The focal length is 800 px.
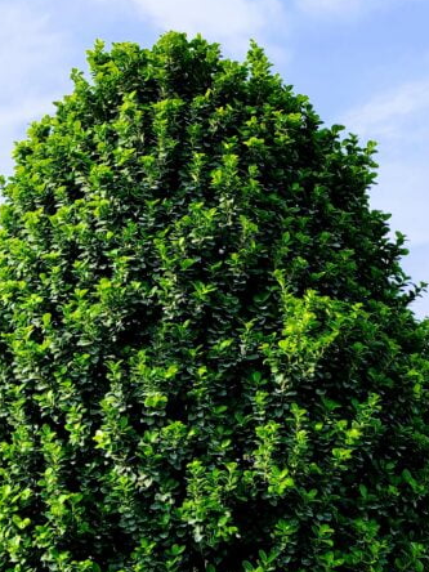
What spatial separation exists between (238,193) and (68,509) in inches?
86.5

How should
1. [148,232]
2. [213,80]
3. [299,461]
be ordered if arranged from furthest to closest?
1. [213,80]
2. [148,232]
3. [299,461]

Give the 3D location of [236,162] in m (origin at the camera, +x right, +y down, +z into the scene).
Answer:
(0.13, -0.74, 5.19)

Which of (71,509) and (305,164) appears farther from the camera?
(305,164)

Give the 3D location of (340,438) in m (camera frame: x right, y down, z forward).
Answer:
(0.70, 0.83, 4.35)

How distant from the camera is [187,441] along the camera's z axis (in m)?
4.26

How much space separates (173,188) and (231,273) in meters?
0.82

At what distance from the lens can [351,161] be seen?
5.99 m

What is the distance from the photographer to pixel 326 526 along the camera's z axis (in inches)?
161

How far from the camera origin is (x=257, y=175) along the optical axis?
17.6ft

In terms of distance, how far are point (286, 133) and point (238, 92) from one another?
1.92 ft

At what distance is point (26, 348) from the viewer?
15.5 feet

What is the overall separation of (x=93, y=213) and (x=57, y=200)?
568mm

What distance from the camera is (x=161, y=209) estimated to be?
5.12 metres

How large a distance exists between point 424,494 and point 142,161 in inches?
107

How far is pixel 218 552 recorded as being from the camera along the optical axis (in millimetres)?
4242

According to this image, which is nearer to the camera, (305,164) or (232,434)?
(232,434)

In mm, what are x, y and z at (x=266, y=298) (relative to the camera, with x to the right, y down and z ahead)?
(302, 79, 4800)

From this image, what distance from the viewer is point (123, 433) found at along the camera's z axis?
4.30m

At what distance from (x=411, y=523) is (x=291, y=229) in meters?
1.95

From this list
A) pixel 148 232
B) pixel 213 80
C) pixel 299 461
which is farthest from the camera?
pixel 213 80

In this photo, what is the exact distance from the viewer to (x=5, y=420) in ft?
15.9

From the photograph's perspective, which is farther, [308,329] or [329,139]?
[329,139]
